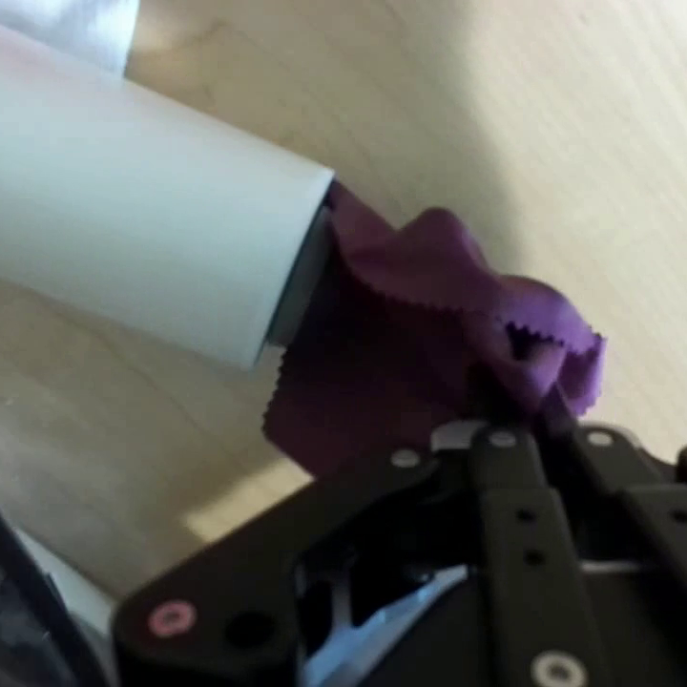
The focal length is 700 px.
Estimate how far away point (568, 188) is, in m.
0.23
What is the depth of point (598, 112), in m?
0.22
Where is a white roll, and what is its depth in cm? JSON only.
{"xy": [99, 191], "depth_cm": 17.3}
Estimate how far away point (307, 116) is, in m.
0.22
